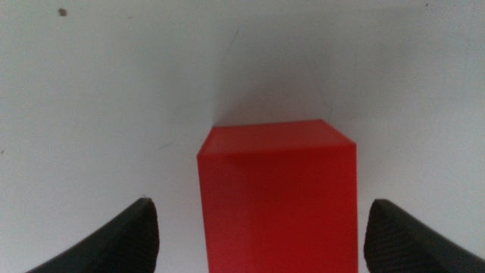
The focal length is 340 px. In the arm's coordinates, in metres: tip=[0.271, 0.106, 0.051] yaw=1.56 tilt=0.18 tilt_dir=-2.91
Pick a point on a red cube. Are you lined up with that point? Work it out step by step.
Red cube: pixel (276, 192)
Going straight down, the gripper lands at: (261, 227)
Error right in the image ≈ 0.005 m
Error up in the image ≈ 0.014 m
Image right, in the arm's axes = (cos(yaw), sin(yaw)) = (cos(1.56), sin(1.56)) = (0.011, 1.000)
Image up, in the arm's axes = (-sin(yaw), cos(yaw)) = (-1.000, 0.011)
Move = error right × image right + error up × image up = 0.005 × (0.011, 1.000) + 0.014 × (-1.000, 0.011) = (-0.014, 0.005) m
New position = tip + move = (0.271, 0.106) + (-0.014, 0.005) = (0.257, 0.111) m
Distance to move = √((-0.014)² + 0.005²) = 0.015 m
Lined up (within 0.02 m)? 0.015 < 0.02, so yes
